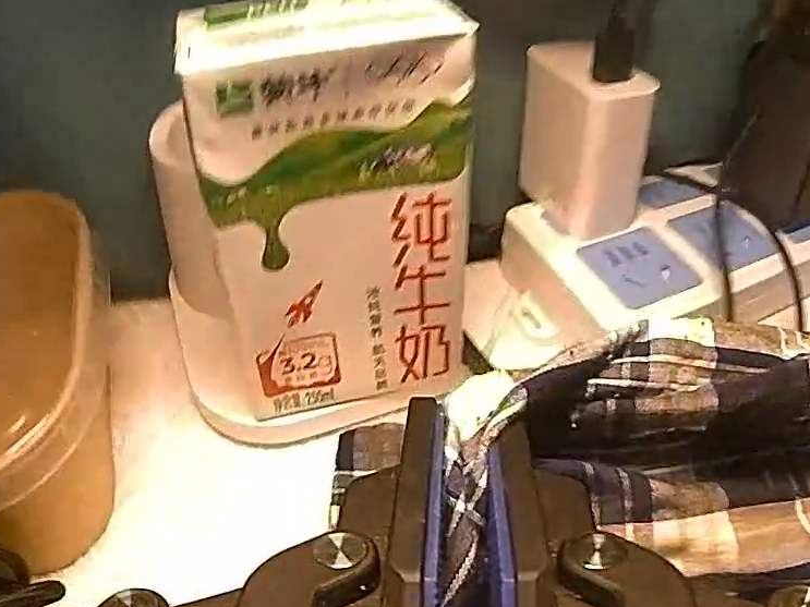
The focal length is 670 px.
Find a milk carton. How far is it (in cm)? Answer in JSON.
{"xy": [330, 107], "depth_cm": 14.3}
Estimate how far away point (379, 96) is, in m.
0.146
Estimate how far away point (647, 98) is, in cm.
21.1
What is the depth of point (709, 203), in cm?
25.3
